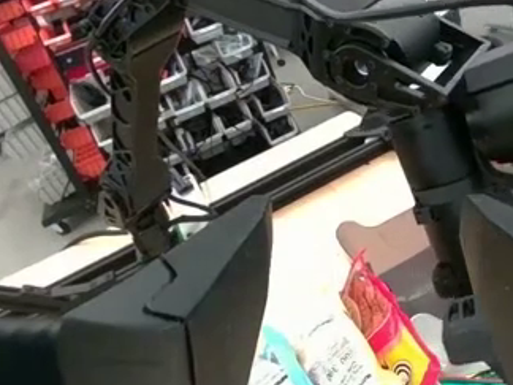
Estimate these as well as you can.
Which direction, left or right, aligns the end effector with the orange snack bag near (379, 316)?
right
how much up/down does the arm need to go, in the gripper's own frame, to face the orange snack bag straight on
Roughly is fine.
0.20 m down
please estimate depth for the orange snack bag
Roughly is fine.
0.37 m
